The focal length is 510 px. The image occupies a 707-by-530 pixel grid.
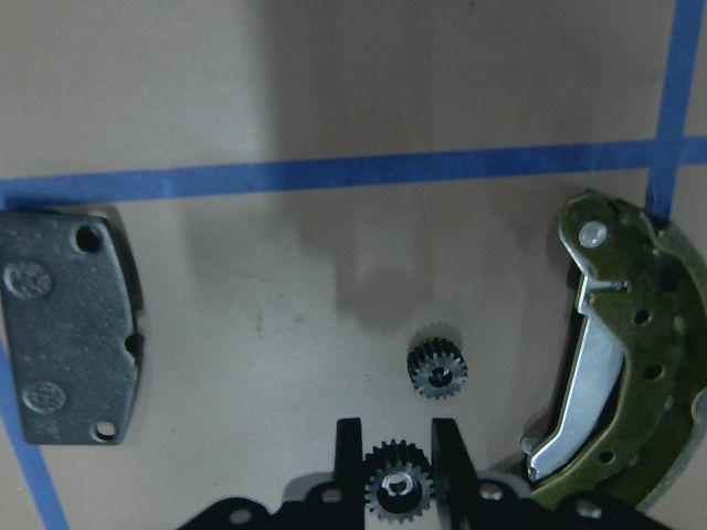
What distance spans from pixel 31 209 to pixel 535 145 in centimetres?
16.1

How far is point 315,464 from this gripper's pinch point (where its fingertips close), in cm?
6.3

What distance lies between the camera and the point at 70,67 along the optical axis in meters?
0.145

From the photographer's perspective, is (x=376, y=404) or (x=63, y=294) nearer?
(x=63, y=294)

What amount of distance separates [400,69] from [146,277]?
106 millimetres

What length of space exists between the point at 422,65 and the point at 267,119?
50 mm

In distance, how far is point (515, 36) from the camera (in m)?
0.155

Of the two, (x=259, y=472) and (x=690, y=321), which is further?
(x=259, y=472)

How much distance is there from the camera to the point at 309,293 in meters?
0.180

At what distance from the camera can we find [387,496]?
0.156 meters

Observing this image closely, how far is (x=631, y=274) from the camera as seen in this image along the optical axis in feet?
0.559

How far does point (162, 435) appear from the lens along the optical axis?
0.196 metres

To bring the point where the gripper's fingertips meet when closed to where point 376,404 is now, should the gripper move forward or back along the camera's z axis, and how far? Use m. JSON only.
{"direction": "forward", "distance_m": 0.041}

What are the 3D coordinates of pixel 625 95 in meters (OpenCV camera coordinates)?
(0.087, -0.055, 0.165)

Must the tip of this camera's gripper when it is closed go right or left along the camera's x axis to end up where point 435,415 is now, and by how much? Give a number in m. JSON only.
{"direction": "right", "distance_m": 0.020}

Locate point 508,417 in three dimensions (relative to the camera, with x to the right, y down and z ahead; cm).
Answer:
(6.2, 6.4, 21.2)

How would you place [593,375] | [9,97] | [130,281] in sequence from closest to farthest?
[9,97] < [130,281] < [593,375]

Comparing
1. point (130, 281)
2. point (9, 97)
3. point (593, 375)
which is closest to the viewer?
point (9, 97)

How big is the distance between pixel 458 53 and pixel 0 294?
159mm

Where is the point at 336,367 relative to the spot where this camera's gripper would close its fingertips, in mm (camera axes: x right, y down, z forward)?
(-20, -19, 33)

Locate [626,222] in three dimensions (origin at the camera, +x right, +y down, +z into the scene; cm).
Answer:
(8.5, -1.3, 16.2)

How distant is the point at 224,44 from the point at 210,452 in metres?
0.149

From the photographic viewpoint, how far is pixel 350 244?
17.5cm

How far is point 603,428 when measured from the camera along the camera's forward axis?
0.661 ft

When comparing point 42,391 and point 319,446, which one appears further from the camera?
point 319,446

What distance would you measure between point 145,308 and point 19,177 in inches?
2.18

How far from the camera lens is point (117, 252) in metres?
0.161
